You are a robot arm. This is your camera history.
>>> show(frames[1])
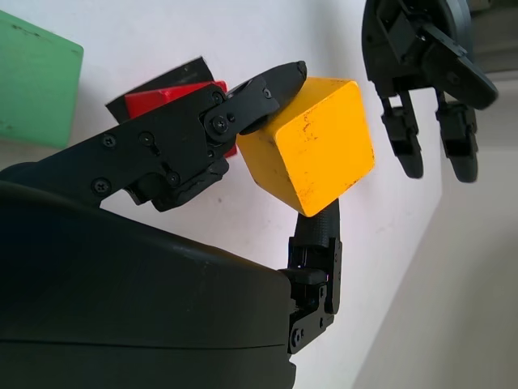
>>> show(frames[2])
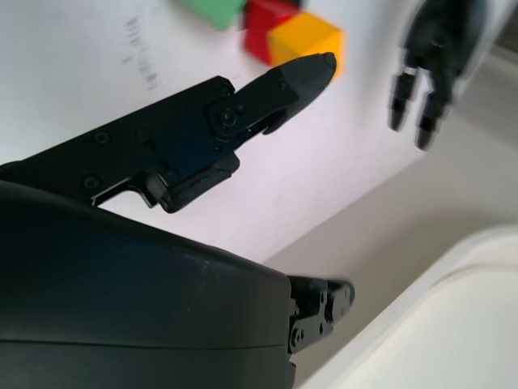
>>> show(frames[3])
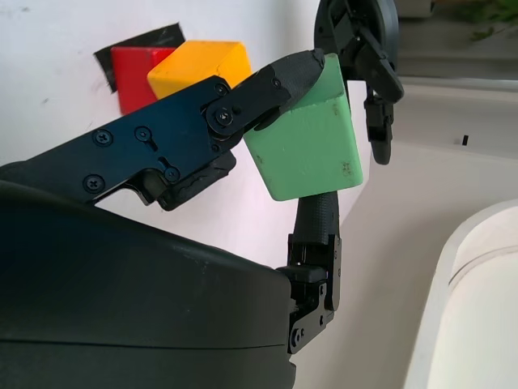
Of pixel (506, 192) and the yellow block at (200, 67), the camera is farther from pixel (506, 192).
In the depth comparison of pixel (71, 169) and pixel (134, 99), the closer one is pixel (71, 169).
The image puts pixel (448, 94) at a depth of 1319mm.
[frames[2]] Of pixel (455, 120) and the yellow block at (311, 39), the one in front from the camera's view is the yellow block at (311, 39).
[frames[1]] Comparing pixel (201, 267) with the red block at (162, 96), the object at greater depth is the red block at (162, 96).
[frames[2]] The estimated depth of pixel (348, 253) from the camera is 998mm.
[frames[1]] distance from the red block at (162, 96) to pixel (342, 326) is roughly 445mm
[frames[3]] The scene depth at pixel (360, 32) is 280mm.
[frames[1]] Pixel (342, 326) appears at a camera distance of 489mm.
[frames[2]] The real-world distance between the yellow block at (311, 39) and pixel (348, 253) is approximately 823mm.
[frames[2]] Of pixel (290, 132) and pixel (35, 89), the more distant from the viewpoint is pixel (290, 132).
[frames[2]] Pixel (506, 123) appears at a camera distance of 1200mm.
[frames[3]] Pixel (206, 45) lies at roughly 208mm from the camera.
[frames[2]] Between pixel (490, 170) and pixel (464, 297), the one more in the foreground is pixel (464, 297).
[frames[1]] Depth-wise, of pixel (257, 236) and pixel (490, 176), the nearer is pixel (257, 236).
